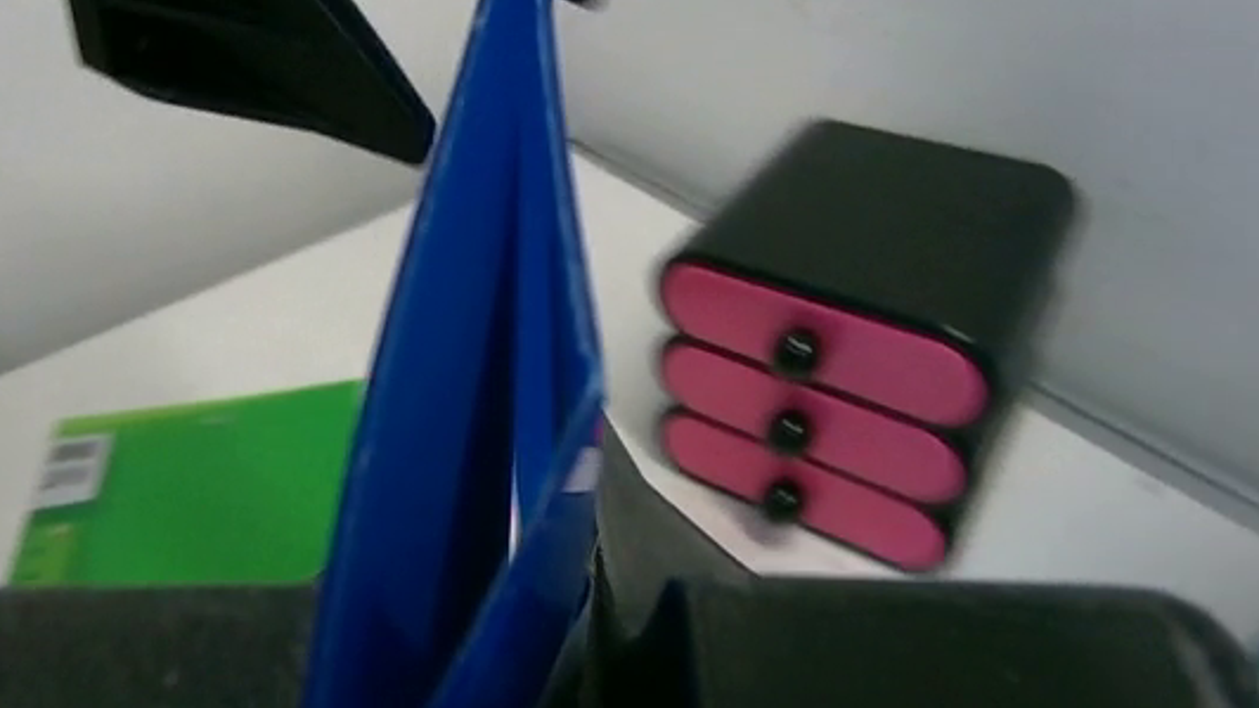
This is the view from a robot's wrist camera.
How far is the green folder @ (221, 491) from the white barcode label @ (79, 460)?
=> Approximately 11.4cm
How wide does the hand have to open to take the white barcode label @ (79, 460)?
=> Approximately 4.6cm
Could you estimate how far the green folder @ (221, 491) is from the camera?
=> Approximately 64.1cm
